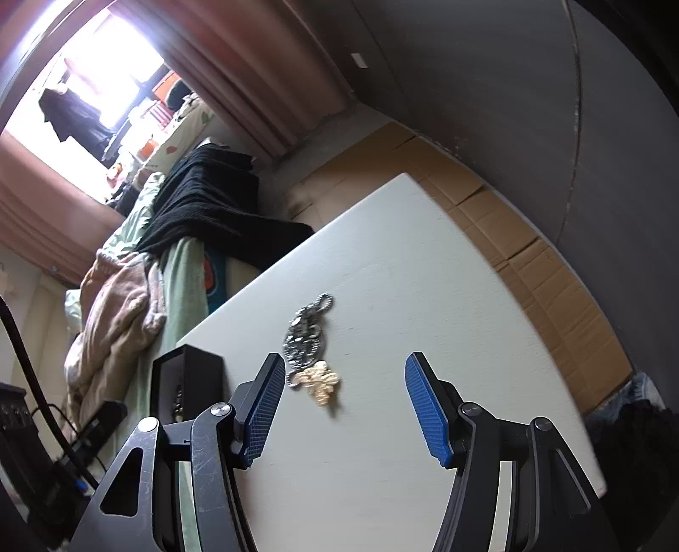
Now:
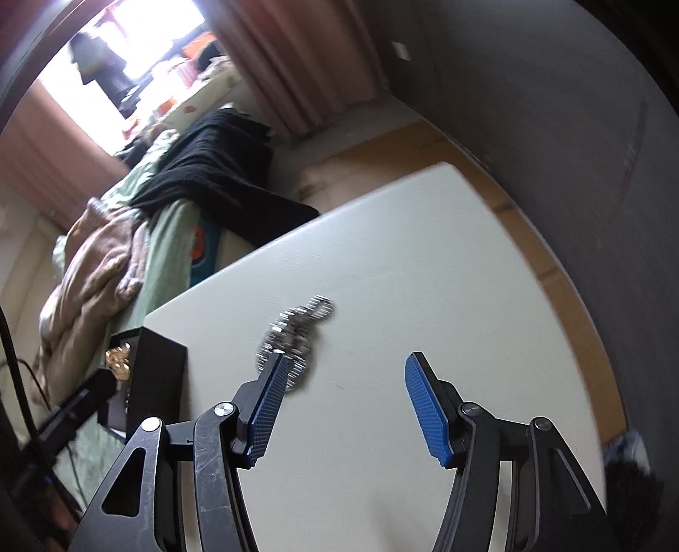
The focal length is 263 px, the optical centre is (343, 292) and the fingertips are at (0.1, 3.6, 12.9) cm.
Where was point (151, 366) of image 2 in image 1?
[197, 376]
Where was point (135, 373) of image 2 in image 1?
[185, 383]
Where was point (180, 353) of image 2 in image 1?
[218, 362]
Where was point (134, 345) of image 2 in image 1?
[181, 362]
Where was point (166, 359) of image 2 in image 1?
[207, 369]
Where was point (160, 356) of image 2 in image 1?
[203, 368]
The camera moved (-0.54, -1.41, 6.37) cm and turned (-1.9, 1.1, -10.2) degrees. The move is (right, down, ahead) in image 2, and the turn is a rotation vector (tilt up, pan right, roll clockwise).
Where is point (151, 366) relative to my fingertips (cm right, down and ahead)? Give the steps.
Same point in image 1: (197, 376)
Lens distortion: too large to triangulate
Estimated depth ≈ 18.7 cm
Right of the camera ≈ -17.6 cm
Down from the camera ≈ 6.8 cm
Offset = (right, down, depth) − fingertips = (-17.6, 6.8, 18.7) − (0.1, 3.6, 12.9) = (-17.7, 3.2, 5.8) cm
Between the fingers? no
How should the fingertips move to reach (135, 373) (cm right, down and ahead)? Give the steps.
Same point in image 1: (185, 383)
Lens distortion: too large to triangulate
Estimated depth ≈ 16.7 cm
Right of the camera ≈ -18.1 cm
Down from the camera ≈ 7.0 cm
Offset = (right, down, depth) − fingertips = (-18.1, 7.0, 16.7) − (0.1, 3.6, 12.9) = (-18.2, 3.4, 3.8) cm
Between the fingers? no
